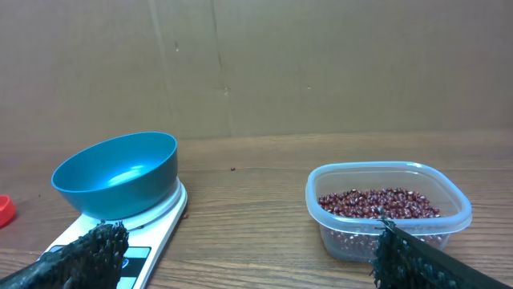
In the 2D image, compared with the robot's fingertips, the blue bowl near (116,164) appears higher.
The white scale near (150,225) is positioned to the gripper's left.
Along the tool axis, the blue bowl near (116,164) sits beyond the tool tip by 311 mm.
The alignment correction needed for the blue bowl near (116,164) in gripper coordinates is 235 mm left and 143 mm down.
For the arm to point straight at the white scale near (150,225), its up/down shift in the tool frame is 174 mm down.
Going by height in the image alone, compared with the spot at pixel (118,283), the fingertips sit higher.
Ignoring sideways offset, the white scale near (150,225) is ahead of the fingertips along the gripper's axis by 198 mm.
